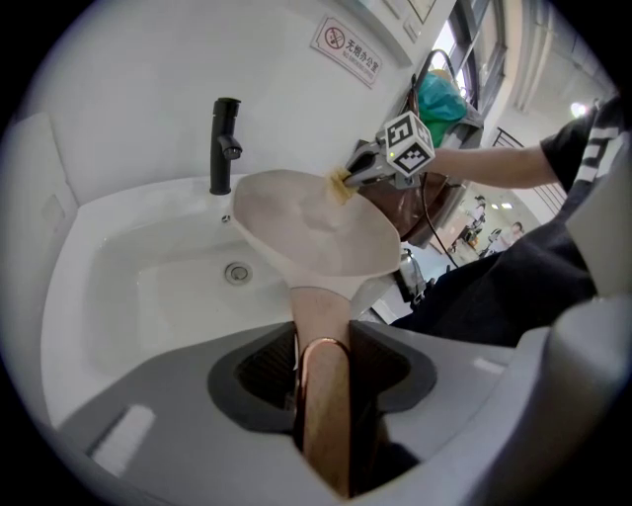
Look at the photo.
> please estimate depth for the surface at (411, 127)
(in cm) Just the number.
17.1
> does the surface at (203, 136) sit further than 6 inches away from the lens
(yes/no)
Yes.
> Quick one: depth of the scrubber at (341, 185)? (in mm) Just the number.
323
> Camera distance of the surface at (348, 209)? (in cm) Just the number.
34.6
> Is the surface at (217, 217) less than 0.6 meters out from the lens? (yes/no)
Yes.
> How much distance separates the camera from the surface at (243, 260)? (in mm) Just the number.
344
